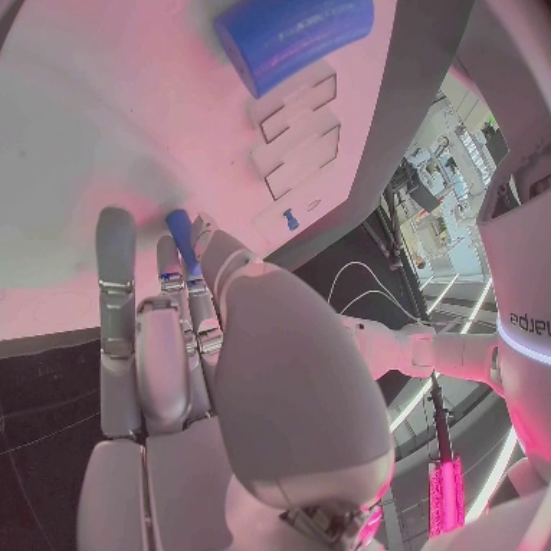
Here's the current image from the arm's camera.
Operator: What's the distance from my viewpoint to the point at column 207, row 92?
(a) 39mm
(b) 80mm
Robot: b
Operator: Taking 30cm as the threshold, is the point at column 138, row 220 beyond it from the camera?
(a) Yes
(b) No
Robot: b
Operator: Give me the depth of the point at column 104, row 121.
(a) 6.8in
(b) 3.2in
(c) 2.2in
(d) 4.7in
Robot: c
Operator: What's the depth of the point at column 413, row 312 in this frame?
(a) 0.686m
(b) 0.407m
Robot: a
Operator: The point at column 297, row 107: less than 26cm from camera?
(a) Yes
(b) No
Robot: a
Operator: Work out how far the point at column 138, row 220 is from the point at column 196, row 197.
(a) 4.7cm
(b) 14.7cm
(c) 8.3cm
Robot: a
